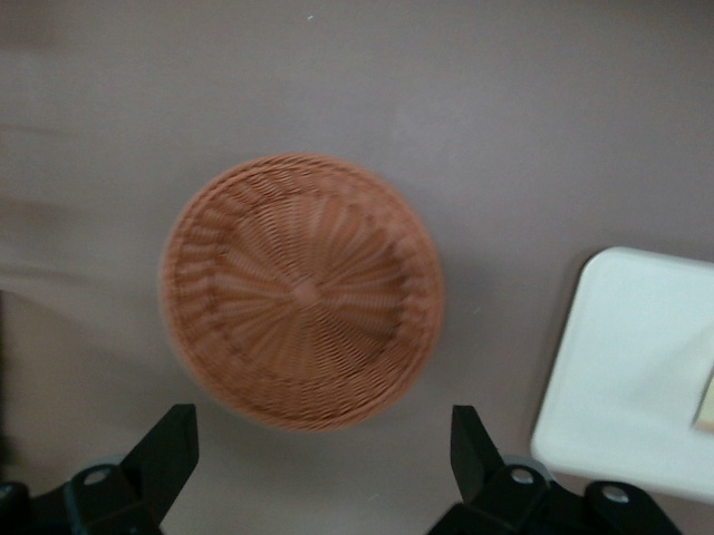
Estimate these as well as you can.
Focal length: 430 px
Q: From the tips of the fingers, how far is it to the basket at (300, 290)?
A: My estimate: 32.9 cm.
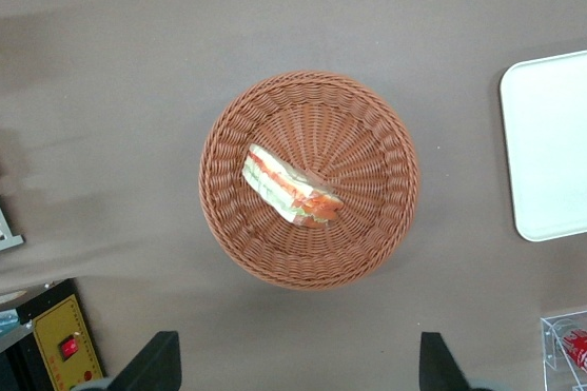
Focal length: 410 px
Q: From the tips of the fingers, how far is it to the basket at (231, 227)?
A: My estimate: 43.1 cm.
